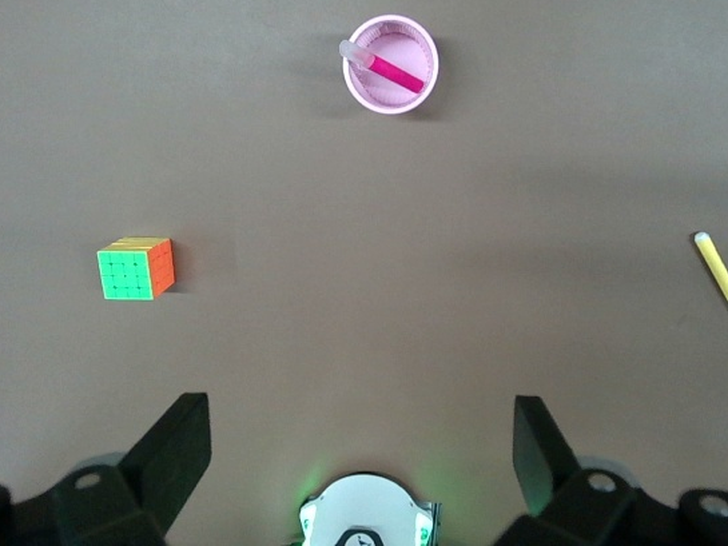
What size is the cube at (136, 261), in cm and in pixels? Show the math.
Actual size ≈ 7.6 cm
Endpoints: (136, 236), (136, 299)
Size in the image = 299 - 236 = 63 px
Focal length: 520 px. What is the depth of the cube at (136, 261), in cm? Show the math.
Distance from the camera = focal length * actual size / size in the image = 520 * 7.6 / 63 = 62.7 cm
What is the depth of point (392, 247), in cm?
63.1
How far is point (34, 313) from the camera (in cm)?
67.2
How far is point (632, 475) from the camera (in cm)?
70.3
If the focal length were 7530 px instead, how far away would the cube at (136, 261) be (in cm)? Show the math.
Distance from the camera = focal length * actual size / size in the image = 7530 * 7.6 / 63 = 908.4 cm
